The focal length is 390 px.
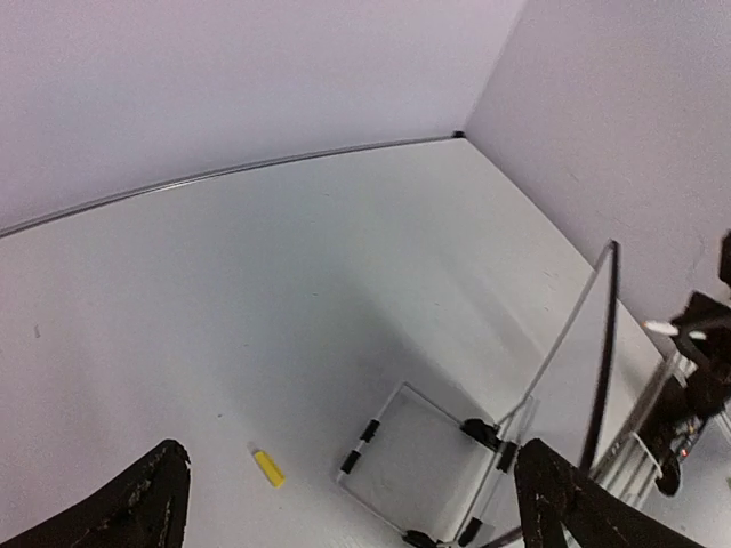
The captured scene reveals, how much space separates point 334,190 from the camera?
0.66 metres

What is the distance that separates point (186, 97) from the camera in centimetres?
51.3

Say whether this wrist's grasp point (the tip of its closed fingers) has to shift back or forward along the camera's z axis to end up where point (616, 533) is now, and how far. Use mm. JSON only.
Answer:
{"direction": "back", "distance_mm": 46}

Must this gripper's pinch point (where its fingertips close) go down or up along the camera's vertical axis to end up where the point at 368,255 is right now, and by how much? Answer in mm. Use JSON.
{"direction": "up", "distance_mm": 69}

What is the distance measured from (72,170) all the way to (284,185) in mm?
356

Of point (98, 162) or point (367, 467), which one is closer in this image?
point (367, 467)

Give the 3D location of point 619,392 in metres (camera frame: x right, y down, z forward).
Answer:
(0.457, 0.217, 0.544)

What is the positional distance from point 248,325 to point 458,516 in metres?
0.34

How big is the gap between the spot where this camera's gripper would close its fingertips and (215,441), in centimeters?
33.7

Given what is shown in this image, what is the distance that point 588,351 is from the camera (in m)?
0.20

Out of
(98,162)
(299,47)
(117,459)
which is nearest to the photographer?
(117,459)

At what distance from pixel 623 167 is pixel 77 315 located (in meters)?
0.97

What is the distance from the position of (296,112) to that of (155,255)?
13.86 inches

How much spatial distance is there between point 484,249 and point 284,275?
360 millimetres

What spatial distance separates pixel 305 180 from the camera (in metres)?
0.66

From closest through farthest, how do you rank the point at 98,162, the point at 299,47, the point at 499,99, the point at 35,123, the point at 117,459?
the point at 117,459 < the point at 35,123 < the point at 98,162 < the point at 299,47 < the point at 499,99

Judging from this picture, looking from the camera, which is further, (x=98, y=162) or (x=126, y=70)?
(x=98, y=162)

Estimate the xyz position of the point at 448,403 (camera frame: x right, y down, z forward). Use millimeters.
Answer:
(117, 173, 463)

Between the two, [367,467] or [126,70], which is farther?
[126,70]

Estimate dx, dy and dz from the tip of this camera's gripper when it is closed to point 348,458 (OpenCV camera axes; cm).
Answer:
(-0.8, 15.5, 29.2)

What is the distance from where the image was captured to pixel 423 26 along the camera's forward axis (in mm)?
639

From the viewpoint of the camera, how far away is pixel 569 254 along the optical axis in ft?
2.43

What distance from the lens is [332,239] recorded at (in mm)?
591

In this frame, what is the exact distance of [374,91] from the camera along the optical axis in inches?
28.10

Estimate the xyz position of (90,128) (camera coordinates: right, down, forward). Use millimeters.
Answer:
(-384, -200, 450)

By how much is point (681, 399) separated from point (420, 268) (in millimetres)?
523

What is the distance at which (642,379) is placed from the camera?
0.57 m
